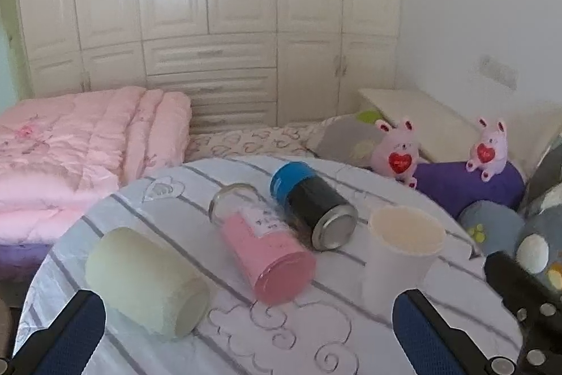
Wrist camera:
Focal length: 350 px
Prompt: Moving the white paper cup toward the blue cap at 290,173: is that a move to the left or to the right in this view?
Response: left

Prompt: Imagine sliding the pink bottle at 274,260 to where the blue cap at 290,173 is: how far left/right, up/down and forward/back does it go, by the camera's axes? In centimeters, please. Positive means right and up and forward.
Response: +3.0, +8.5, +13.1

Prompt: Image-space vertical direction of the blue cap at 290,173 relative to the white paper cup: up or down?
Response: up

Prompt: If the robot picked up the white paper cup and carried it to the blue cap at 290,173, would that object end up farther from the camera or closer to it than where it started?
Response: farther

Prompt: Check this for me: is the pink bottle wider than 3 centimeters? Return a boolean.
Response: True

